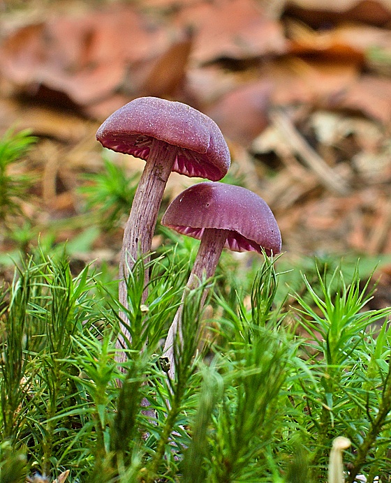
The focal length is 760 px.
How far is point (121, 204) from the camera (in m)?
0.255
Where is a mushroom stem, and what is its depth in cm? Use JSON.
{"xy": [143, 220], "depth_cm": 19.3}
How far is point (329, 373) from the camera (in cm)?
16.2
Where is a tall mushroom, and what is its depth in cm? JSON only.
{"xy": [161, 158], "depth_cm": 19.3}
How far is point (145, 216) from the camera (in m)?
0.193
